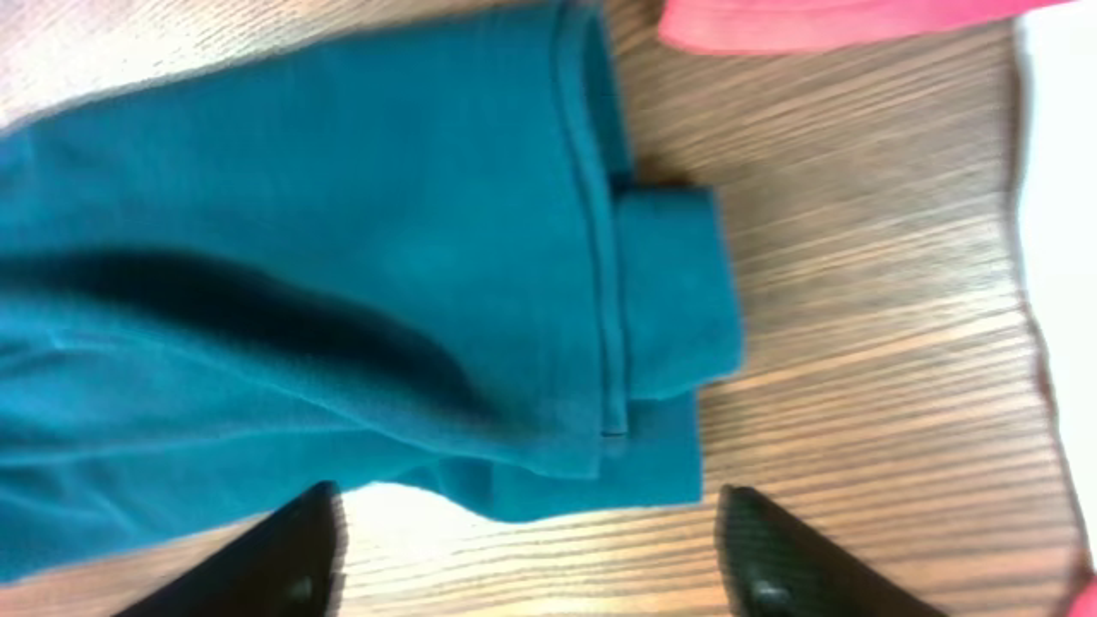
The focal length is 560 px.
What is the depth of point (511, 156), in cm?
16.7
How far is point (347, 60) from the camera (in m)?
0.171
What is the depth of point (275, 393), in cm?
22.4
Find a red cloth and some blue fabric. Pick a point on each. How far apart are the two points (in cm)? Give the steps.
Red cloth: at (710, 26), depth ≈ 14.6 cm
Blue fabric: at (355, 285), depth ≈ 19.9 cm
Offset in the image plane ≈ 12.9 cm
Depth offset = 19.9 - 14.6 = 5.3 cm
Straight-line distance = √(offset in the image plane² + depth offset²) = √(12.9² + 5.3²) = 13.9 cm
